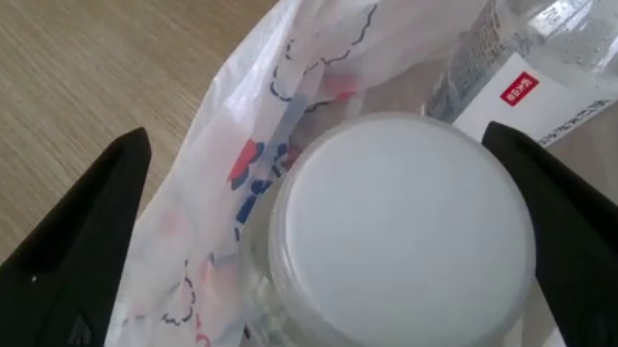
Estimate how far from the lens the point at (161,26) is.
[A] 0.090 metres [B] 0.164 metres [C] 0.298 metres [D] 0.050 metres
C
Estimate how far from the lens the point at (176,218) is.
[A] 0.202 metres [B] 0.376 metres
A
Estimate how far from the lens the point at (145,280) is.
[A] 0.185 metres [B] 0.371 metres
A
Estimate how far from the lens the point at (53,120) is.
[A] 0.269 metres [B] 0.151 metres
A
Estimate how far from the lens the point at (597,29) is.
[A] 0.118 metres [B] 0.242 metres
A
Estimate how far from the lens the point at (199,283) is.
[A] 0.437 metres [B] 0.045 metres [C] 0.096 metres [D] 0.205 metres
D
